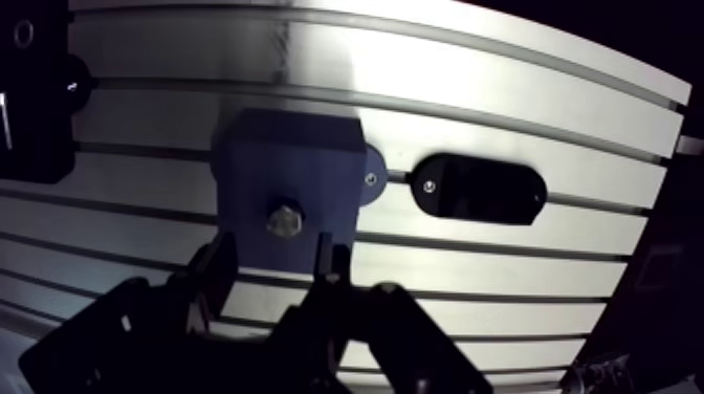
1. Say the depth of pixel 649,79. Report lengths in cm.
Roughly 23.7 cm from the viewpoint.
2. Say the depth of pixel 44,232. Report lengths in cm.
Roughly 29.0 cm from the viewpoint.
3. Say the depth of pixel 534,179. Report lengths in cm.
Roughly 26.3 cm from the viewpoint.
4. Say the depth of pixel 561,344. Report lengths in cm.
Roughly 36.0 cm from the viewpoint.
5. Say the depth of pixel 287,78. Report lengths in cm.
Roughly 24.1 cm from the viewpoint.
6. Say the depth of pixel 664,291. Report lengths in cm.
Roughly 163.1 cm from the viewpoint.
